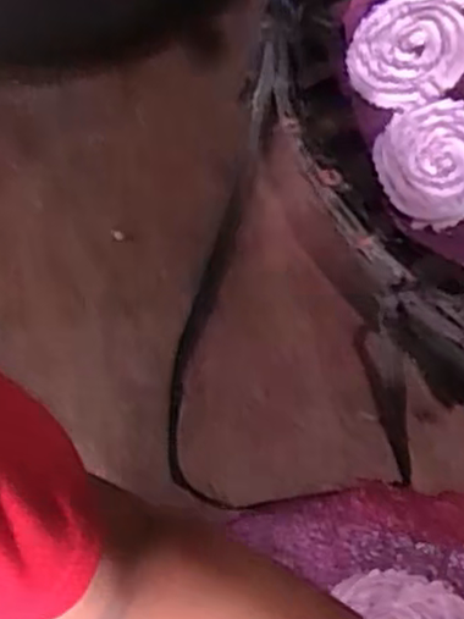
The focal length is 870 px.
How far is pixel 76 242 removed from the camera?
0.53 meters

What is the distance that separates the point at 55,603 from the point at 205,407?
199mm

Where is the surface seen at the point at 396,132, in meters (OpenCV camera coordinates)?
(0.094, -0.101, 0.535)

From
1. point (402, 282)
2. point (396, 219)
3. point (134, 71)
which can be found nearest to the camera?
point (402, 282)

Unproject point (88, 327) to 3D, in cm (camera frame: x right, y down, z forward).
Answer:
(-8.5, 1.1, 51.4)

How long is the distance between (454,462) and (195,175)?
231mm

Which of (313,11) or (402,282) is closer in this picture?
(402,282)

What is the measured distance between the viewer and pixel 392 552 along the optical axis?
46.9 centimetres

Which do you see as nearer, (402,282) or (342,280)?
(402,282)

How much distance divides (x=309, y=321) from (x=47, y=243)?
0.17 m

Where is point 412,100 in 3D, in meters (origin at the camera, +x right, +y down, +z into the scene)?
(0.104, -0.119, 0.540)

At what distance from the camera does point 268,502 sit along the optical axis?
1.562 ft

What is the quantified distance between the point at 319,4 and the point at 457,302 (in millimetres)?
242

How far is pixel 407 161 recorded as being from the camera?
0.52m

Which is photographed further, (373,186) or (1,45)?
(1,45)

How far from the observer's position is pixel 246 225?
53.9 cm

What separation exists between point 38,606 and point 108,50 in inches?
15.66

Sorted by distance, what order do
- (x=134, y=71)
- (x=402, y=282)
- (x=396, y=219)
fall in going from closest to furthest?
(x=402, y=282) → (x=396, y=219) → (x=134, y=71)

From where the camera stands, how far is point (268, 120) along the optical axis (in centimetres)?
50.5

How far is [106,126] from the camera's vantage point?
22.01 inches

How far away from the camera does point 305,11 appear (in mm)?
582

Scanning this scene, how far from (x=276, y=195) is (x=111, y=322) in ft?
0.41

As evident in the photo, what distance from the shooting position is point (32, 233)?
0.53 meters
